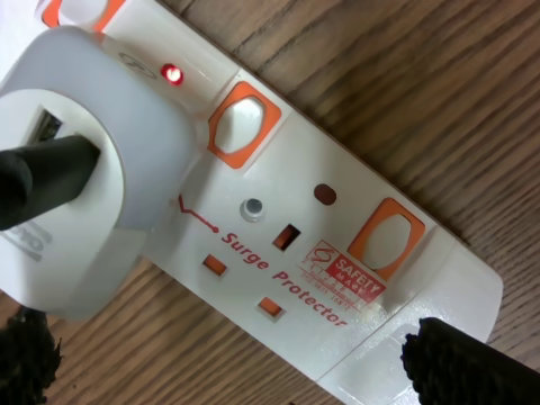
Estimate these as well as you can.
Please report the distance between the fingertips and the point at x=173, y=74.
Answer: 7.2 cm
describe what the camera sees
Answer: A white surge protector power strip with orange-trimmed switches lies on a wood-grain surface, with a white and grey adapter plugged in at the left and dark gripper tips at the edges.
Robot, how far are your fingertips from the white adapter at x=83, y=234?
Answer: 4.6 cm
Q: Based on the wrist camera image, which vertical direction must the end effector shift to point directly at the socket at x=334, y=248?
Answer: up
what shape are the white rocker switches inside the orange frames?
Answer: oval
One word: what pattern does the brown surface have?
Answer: woodgrain
